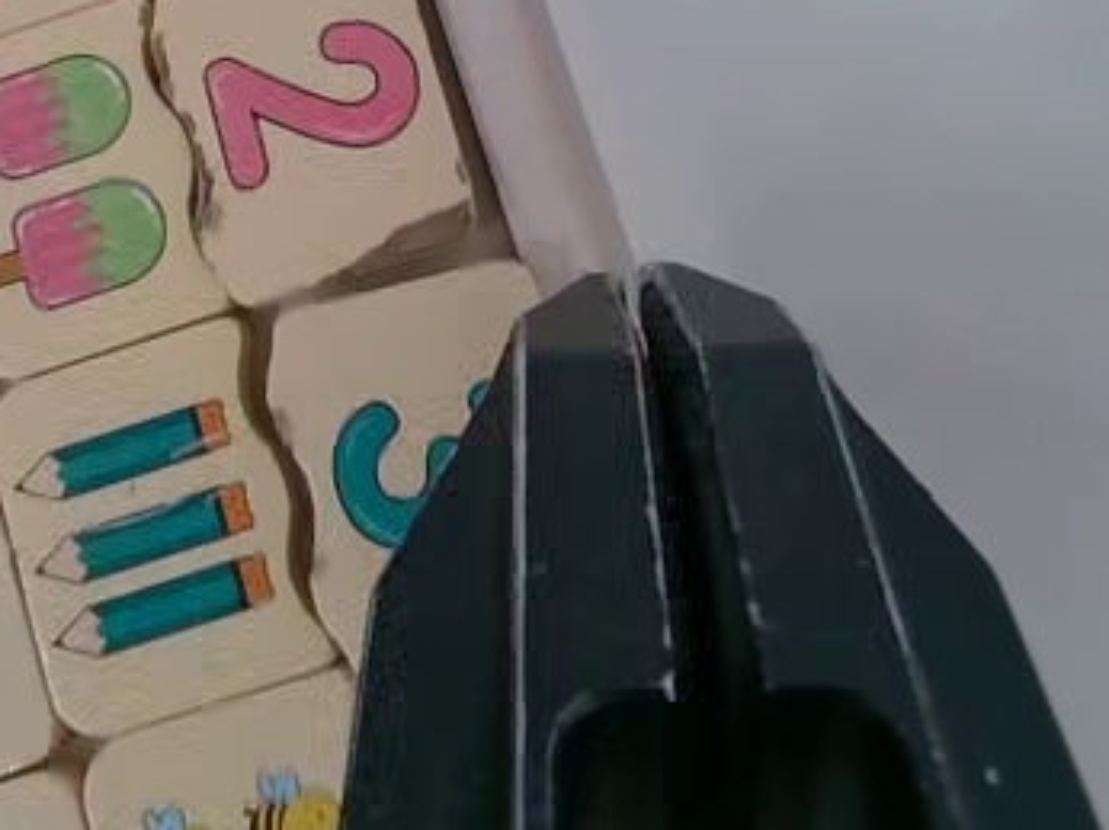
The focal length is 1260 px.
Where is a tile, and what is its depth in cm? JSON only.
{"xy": [142, 495], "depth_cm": 12.4}
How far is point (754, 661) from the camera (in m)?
0.062
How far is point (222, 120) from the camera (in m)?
0.129
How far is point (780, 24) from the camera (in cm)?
13.1
